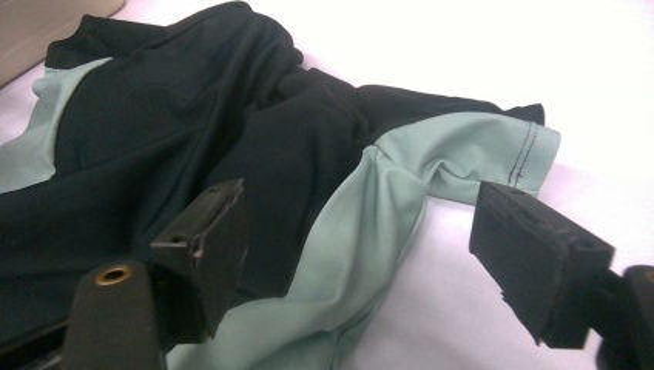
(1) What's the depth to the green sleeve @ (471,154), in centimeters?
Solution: In this image, the depth of the green sleeve @ (471,154) is roughly 17.5 centimeters.
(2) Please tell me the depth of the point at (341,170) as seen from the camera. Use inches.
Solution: Along the camera's viewing axis, the point at (341,170) is 7.5 inches out.
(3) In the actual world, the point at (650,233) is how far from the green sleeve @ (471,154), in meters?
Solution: distance from the point at (650,233) to the green sleeve @ (471,154) is roughly 0.094 meters
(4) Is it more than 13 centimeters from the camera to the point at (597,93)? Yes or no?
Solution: yes
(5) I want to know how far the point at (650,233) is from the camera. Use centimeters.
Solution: From the viewpoint of this photo, the point at (650,233) is 16.5 centimeters away.
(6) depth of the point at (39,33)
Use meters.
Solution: The distance from the camera to the point at (39,33) is 0.317 meters.
